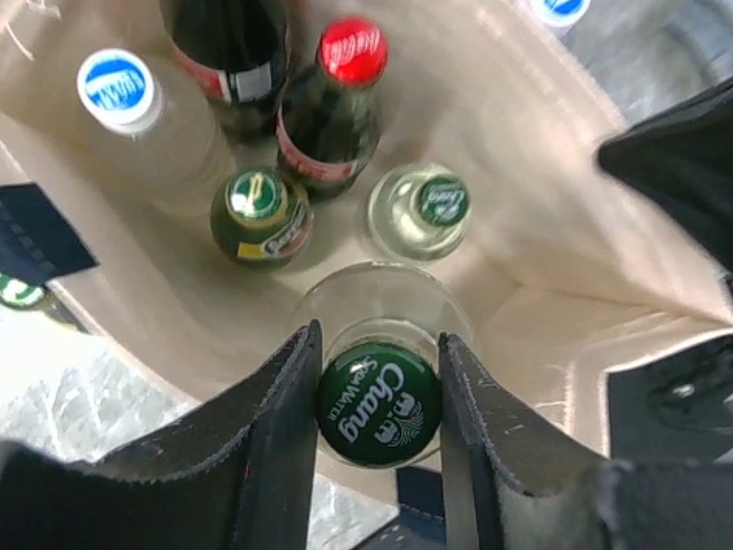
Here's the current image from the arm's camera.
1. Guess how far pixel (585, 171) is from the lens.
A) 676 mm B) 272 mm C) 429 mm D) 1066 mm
B
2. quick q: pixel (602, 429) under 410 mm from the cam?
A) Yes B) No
A
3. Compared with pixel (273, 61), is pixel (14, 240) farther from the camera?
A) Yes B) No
B
